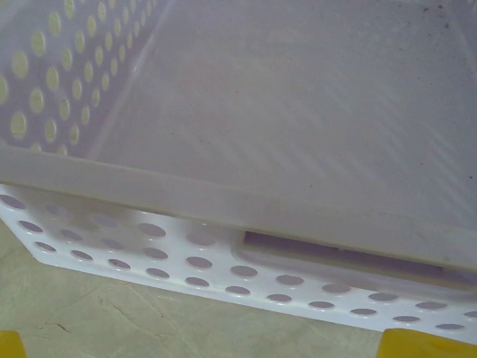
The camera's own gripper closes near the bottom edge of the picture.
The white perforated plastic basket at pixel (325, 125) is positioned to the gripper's right.
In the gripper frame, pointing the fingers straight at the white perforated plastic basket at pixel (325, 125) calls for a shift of 7.6 cm to the right and 2.9 cm up.
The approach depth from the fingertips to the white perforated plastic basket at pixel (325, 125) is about 14.5 cm.
